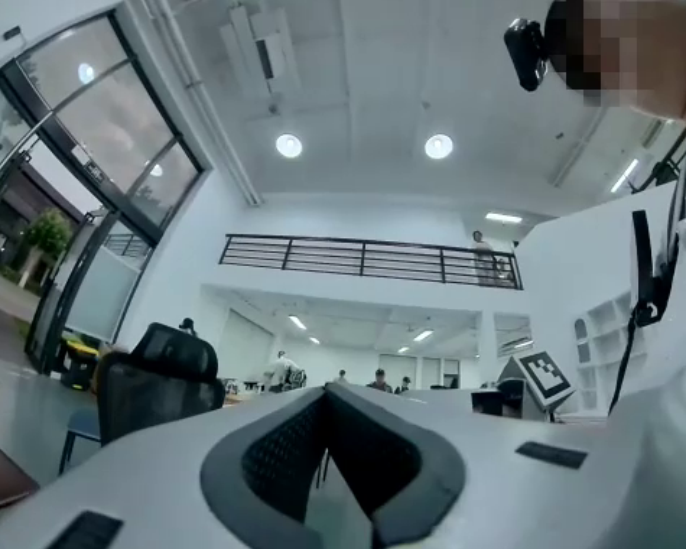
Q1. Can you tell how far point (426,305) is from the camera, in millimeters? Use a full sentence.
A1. In this image, the depth of point (426,305) is roughly 3556 mm.

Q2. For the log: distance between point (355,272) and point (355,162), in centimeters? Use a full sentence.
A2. The real-world distance between point (355,272) and point (355,162) is approximately 281.7 cm.

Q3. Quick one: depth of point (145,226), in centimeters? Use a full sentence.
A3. Point (145,226) sits 269.4 cm from the camera.

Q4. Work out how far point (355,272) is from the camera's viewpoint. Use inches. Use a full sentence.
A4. Along the camera's viewing axis, point (355,272) is 159.1 in out.

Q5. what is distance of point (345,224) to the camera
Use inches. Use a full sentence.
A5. The estimated depth of point (345,224) from the camera is 179.5 in.

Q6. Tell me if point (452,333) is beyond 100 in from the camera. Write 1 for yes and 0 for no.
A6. 1

